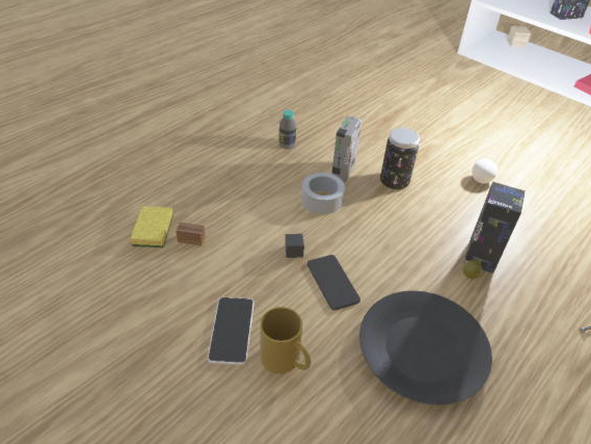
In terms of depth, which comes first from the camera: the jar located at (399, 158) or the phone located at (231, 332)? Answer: the phone
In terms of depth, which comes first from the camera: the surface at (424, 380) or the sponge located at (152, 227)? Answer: the surface at (424, 380)
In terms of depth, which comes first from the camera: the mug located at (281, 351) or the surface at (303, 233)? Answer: the mug located at (281, 351)
